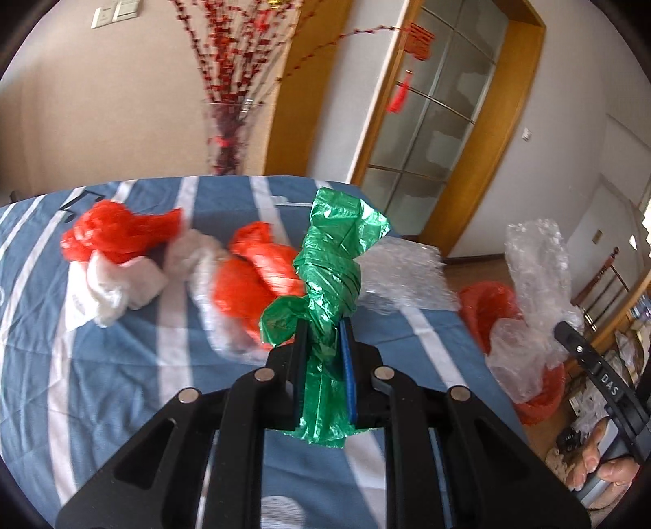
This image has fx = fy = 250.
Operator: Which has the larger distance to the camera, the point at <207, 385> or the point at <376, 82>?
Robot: point at <376, 82>
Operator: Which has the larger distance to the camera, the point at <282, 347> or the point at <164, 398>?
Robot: point at <164, 398>
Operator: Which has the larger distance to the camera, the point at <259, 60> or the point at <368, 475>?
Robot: point at <259, 60>
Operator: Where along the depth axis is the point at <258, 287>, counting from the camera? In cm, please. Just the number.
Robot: 21.6
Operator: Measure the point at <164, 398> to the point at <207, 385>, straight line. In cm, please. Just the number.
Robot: 4.0
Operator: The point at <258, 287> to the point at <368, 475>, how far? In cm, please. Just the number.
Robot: 18.7
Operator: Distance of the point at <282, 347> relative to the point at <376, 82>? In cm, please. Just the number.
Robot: 94.8
